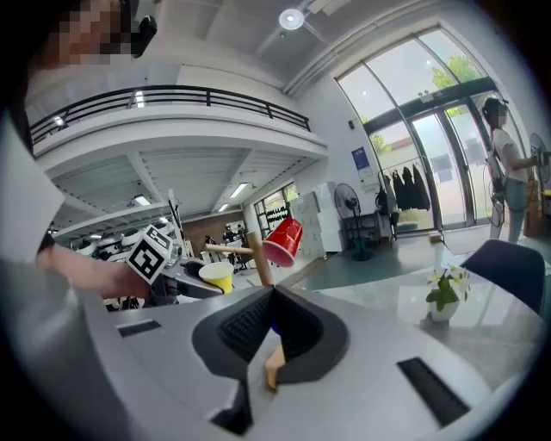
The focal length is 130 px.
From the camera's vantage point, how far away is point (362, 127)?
2.24 meters

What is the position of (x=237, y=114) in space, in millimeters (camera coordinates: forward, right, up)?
(1545, -606, 1578)

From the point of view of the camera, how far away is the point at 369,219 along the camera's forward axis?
97.68 inches

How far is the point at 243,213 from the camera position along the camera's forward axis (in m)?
5.24

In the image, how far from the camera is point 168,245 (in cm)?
20.9

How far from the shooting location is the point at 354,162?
2.56 meters

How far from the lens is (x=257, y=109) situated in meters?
2.22

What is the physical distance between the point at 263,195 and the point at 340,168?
120.89 inches

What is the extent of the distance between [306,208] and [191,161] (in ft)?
9.49

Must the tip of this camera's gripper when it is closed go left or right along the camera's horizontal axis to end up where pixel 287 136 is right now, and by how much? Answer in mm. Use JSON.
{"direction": "right", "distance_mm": 176}

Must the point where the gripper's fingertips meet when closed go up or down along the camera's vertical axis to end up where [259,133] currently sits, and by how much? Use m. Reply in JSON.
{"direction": "up", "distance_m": 1.475}

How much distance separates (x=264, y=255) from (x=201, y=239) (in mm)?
5241

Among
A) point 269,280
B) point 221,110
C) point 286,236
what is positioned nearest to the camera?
point 269,280

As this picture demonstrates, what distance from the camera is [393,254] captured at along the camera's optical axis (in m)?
1.80

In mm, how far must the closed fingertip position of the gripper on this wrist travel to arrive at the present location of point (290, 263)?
114

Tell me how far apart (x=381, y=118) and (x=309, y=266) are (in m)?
3.80

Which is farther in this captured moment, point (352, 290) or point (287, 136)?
point (287, 136)

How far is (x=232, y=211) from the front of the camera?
512.6 cm

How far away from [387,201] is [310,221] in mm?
1888

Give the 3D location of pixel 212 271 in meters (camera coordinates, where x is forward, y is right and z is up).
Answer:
(0.251, -0.142, -0.107)

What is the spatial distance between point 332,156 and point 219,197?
379.3 centimetres

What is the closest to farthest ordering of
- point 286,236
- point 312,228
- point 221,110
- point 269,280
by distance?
point 269,280 → point 286,236 → point 221,110 → point 312,228

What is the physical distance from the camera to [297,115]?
9.526 ft

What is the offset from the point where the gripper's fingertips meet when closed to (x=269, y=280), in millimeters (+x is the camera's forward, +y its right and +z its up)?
(90, -6, -41)

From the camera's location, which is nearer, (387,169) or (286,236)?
(286,236)

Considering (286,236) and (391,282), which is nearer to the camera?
(286,236)

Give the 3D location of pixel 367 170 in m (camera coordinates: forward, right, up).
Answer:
(2.379, 1.928, 1.124)
